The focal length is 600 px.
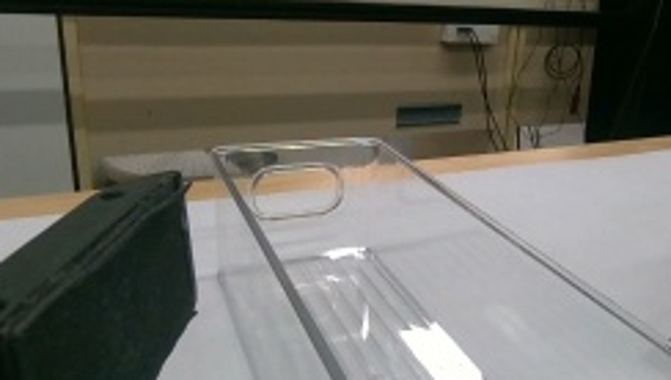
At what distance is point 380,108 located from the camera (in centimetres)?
165.8

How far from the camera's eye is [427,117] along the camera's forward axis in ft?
5.639

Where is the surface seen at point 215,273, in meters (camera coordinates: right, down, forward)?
(-0.067, 0.048, 0.362)

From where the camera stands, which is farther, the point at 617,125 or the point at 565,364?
the point at 617,125

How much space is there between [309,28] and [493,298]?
4.372ft

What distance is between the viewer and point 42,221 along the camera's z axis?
0.425 meters

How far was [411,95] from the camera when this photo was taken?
5.479 feet

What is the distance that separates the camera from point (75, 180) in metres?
1.438

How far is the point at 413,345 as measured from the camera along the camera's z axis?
0.291m

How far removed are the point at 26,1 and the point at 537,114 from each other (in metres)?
1.419

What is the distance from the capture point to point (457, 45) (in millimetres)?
1655

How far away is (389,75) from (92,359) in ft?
5.239

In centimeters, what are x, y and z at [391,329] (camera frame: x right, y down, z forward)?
(2.9, 7.0, 30.4)

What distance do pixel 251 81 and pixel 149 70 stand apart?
0.769ft

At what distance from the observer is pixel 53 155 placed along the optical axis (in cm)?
138.7

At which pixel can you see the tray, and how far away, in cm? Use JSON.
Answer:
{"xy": [438, 331], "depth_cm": 30.1}

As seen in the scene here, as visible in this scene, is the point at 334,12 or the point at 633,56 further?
the point at 633,56

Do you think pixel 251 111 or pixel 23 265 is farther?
pixel 251 111
